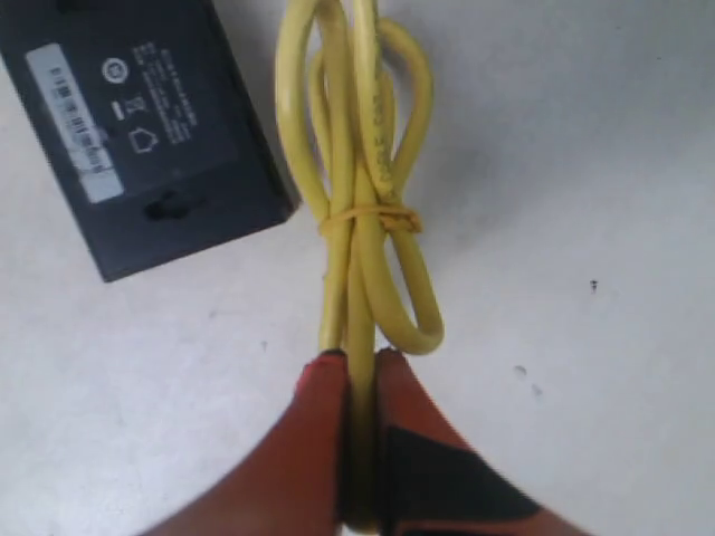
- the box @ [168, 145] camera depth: 0.14 m
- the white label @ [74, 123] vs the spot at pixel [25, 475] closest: The white label @ [74, 123]
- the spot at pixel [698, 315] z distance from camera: 0.18 m
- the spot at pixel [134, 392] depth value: 0.18 m
